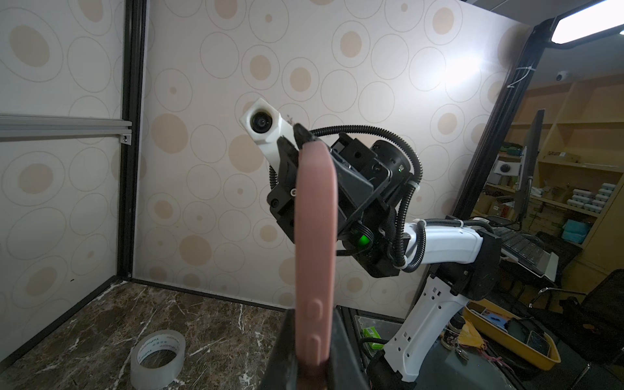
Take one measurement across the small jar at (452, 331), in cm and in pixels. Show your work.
Real size ≈ 12.1 cm
Endpoints: (446, 348), (460, 314)
Size in pixels = √((460 − 446)² + (348 − 314)²) = 37 px
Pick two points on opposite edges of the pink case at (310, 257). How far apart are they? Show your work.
Real size ≈ 1.1 cm
Endpoints: (295, 257), (335, 258)
Size in pixels = √((335 − 295)² + (258 − 257)²) = 40 px
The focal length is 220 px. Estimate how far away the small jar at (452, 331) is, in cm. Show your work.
Depth = focal length × real size ÷ size in pixels = 220 × 12.1 ÷ 37 = 71.9 cm
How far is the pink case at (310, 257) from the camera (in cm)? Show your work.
Depth = focal length × real size ÷ size in pixels = 220 × 1.1 ÷ 40 = 6.1 cm
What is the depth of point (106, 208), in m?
0.610
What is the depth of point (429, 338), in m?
0.429
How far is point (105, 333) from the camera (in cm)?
50.8
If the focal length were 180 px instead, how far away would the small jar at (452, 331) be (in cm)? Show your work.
Depth = focal length × real size ÷ size in pixels = 180 × 12.1 ÷ 37 = 58.9 cm
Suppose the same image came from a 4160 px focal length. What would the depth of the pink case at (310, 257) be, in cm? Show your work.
Depth = focal length × real size ÷ size in pixels = 4160 × 1.1 ÷ 40 = 114.4 cm
